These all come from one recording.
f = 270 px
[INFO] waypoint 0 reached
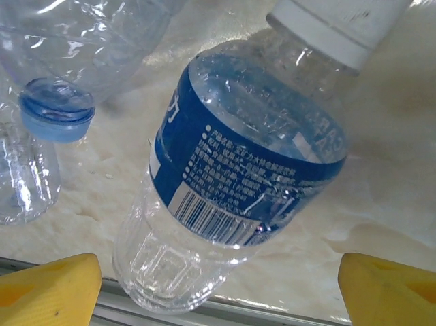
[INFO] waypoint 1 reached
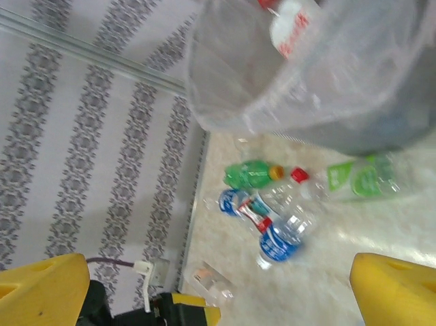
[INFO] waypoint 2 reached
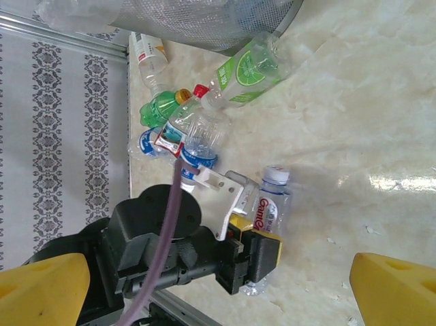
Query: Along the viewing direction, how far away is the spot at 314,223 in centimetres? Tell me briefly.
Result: The depth is 35.0 cm.
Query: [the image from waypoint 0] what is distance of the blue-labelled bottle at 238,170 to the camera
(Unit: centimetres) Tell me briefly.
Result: That's 7.6 cm.
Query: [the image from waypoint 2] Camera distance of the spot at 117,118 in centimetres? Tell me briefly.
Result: That's 88.0 cm.
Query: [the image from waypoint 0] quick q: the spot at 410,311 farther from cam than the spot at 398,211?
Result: no
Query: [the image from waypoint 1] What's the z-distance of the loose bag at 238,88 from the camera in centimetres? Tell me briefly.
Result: Approximately 40.4 cm.
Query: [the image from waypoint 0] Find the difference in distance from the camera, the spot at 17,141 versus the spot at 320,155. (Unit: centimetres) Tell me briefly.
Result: 8.1 cm.
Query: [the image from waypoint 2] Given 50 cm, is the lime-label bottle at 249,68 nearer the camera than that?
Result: yes
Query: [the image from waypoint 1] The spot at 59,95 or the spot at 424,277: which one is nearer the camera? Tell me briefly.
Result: That would be the spot at 424,277.
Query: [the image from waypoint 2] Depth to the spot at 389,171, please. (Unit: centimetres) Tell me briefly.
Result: 28.3 cm.
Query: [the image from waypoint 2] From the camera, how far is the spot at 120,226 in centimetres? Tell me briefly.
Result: Roughly 20.2 cm from the viewpoint.
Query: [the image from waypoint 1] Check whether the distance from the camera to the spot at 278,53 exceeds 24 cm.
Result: yes
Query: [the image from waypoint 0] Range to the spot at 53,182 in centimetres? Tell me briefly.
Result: Close to 20.1 cm.
